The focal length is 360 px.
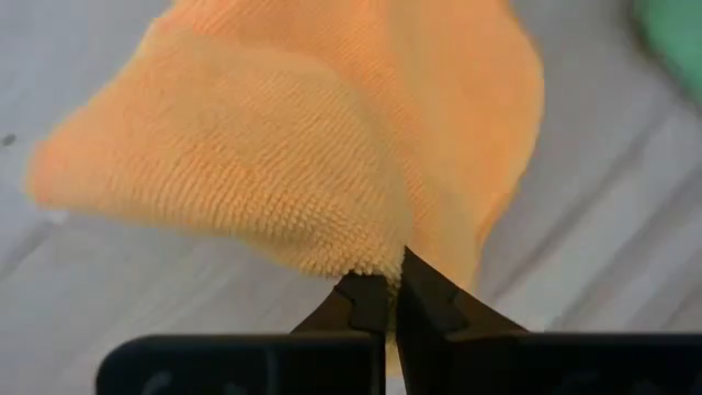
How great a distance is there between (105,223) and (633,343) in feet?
0.63

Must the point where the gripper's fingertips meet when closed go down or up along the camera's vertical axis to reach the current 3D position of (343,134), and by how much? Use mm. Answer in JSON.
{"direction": "up", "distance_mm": 39}

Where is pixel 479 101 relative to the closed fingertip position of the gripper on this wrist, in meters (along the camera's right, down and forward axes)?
(0.051, -0.068, 0.063)

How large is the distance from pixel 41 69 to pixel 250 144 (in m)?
0.12

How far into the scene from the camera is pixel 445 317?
0.06 meters

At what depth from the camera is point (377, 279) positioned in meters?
0.08

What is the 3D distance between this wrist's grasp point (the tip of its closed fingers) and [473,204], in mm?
76

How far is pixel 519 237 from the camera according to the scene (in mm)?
212

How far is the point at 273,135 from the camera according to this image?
0.10 metres

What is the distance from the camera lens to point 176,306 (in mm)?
174

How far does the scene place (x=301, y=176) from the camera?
0.10 metres

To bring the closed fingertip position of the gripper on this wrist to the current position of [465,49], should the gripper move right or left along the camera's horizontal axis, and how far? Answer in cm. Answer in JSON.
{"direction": "right", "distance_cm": 4.4}

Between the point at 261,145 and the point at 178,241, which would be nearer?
the point at 261,145

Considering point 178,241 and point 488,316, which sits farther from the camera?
point 178,241

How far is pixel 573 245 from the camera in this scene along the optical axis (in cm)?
22.1

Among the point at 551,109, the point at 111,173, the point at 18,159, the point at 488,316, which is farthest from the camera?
the point at 551,109

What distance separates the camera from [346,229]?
0.09m

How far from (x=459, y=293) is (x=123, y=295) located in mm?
164

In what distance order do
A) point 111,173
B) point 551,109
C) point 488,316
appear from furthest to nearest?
point 551,109, point 111,173, point 488,316

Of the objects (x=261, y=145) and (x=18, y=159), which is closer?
(x=261, y=145)

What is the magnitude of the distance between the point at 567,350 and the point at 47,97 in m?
0.20

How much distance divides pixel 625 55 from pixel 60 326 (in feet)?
1.11

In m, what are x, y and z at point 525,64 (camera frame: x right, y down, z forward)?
(0.088, -0.070, 0.179)

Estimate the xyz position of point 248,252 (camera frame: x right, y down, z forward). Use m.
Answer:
(-0.053, 0.026, 0.178)

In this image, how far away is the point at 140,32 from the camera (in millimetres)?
156

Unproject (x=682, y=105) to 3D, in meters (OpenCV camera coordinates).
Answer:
(0.212, -0.061, 0.227)
